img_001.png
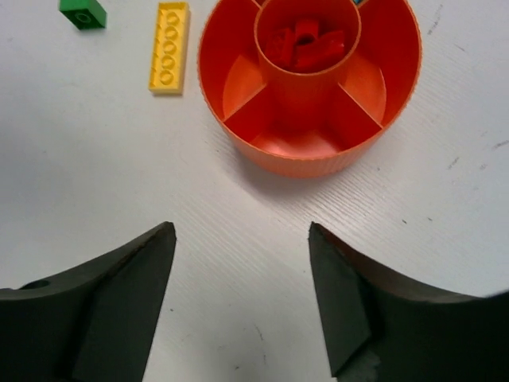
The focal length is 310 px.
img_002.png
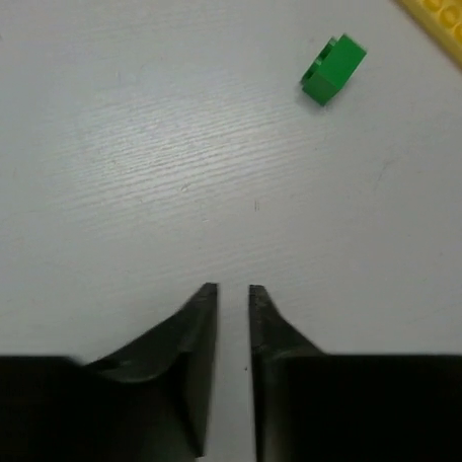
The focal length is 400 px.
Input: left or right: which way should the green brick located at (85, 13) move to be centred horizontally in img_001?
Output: right
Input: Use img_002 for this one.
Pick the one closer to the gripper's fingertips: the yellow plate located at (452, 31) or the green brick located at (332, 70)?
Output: green brick
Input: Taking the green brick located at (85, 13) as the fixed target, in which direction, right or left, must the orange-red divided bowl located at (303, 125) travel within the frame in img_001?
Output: left
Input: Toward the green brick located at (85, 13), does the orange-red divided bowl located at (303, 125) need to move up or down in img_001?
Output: up
